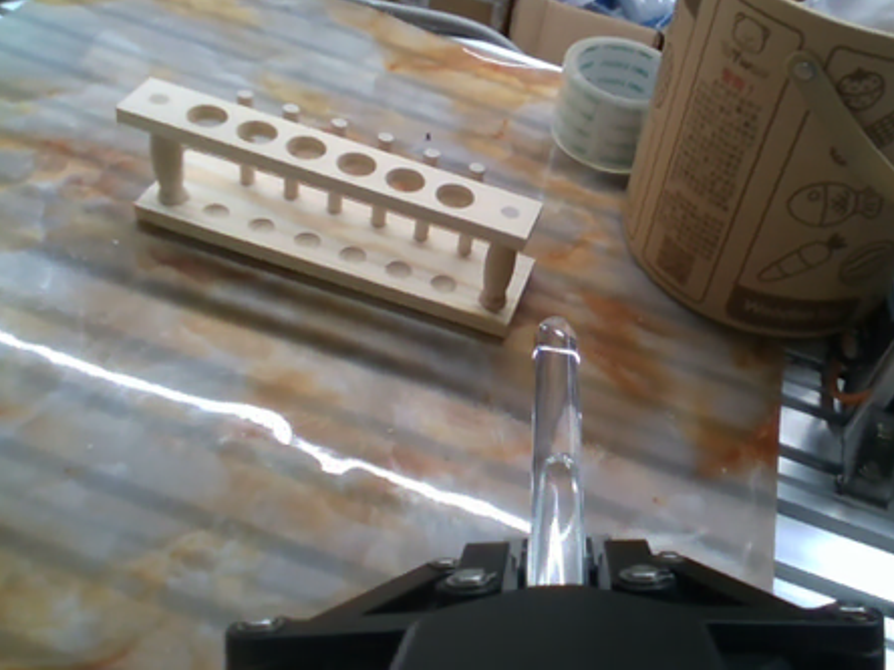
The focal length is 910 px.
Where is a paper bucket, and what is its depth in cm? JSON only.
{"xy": [806, 153], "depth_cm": 49.8}
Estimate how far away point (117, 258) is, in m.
0.533
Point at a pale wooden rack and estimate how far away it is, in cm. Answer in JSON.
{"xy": [351, 236], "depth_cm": 57.0}
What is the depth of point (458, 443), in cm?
49.1
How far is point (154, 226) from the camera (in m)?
0.557
